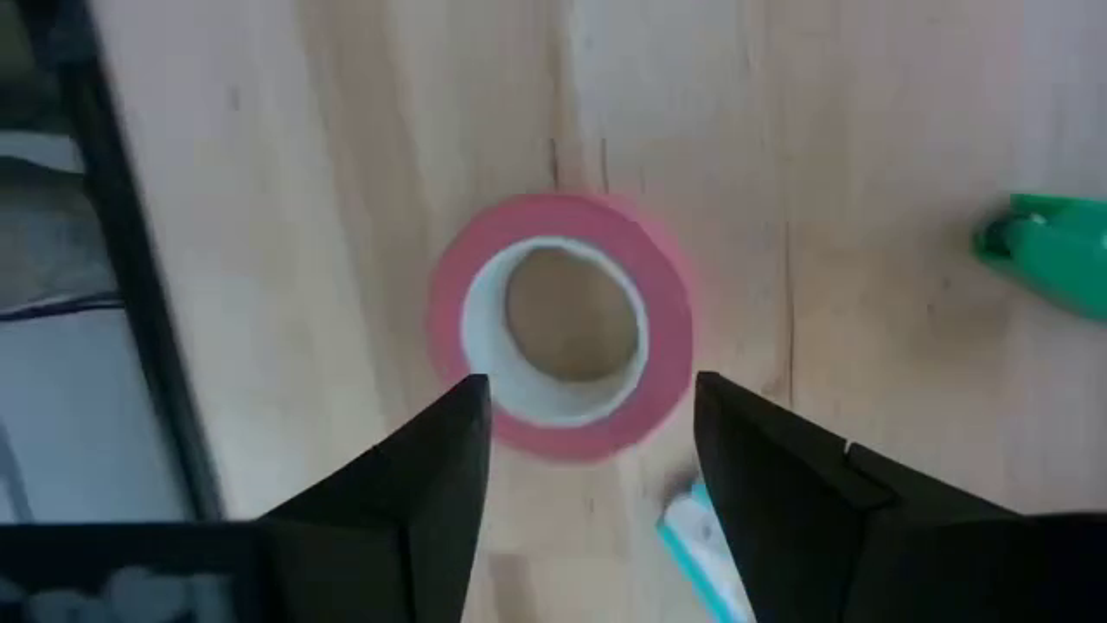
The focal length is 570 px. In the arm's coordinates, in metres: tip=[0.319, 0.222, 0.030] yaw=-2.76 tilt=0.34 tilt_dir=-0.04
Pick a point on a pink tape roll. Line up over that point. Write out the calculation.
Pink tape roll: pixel (563, 421)
Spot straight below the gripper: (613, 393)
Offset right in the picture ≈ -0.011 m
Offset up in the picture ≈ -0.008 m
Picture right, in the arm's axes = (cos(yaw), sin(yaw)) = (cos(-2.76), sin(-2.76)) = (-0.928, -0.372)
Picture up, in the arm's axes = (-sin(yaw), cos(yaw)) = (0.372, -0.928)
Move = offset right * picture right + offset up * picture up = -0.011 * (-0.928, -0.372) + (-0.008) * (0.372, -0.928) = (0.007, 0.012) m
Goal = tip + move = (0.319, 0.222) + (0.007, 0.012) = (0.326, 0.234) m
Length of the move = sqrt(0.007^2 + 0.012^2) = 0.014 m
Lined up before the move (within 0.02 m)? 0.014 < 0.02, so yes
